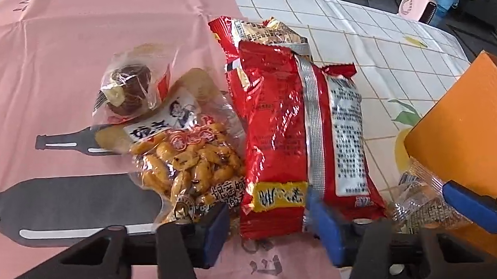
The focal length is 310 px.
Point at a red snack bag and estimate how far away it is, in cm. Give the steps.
Position in the image: (303, 140)
Edges: (246, 140), (362, 139)
Span in pixels = √((362 - 246)² + (140 - 139)²) = 116 px
True span ≈ 6.7 cm
Depth = focal length · true span / span in pixels = 310 · 6.7 / 116 = 17.9 cm
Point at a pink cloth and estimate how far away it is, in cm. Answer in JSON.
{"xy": [30, 71], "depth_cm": 18.9}
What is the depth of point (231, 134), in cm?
19.3
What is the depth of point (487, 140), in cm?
18.6
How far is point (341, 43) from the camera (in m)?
0.34
